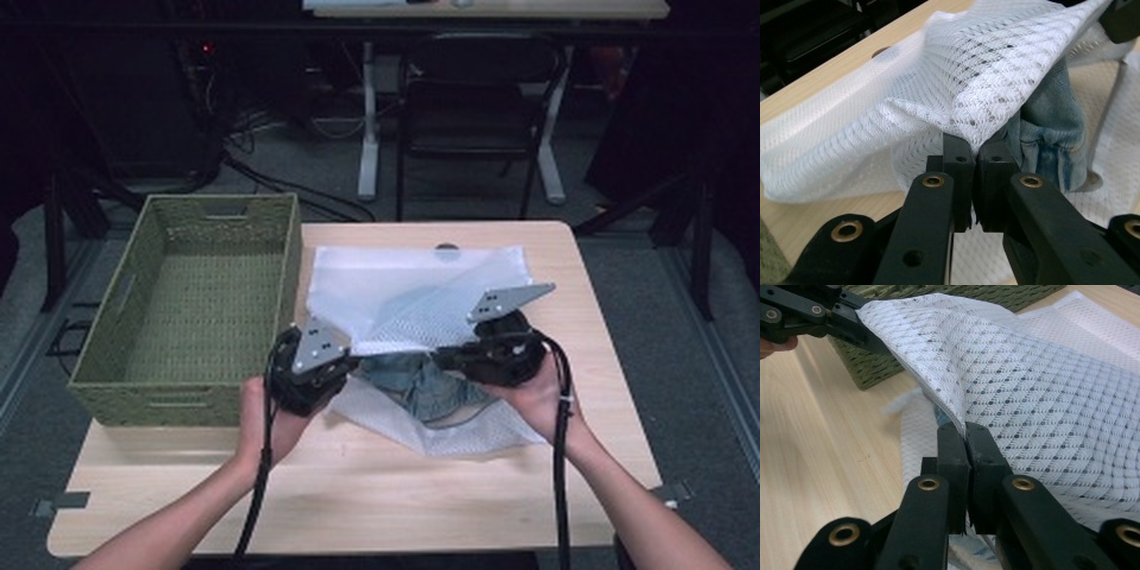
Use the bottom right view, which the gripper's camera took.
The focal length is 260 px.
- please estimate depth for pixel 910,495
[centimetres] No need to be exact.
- 7 centimetres
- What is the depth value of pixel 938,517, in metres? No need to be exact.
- 0.06 metres
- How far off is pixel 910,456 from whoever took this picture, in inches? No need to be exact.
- 10 inches
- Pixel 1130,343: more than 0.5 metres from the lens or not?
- No
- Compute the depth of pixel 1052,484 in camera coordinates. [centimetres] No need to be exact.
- 16 centimetres
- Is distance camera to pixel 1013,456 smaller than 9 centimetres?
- No
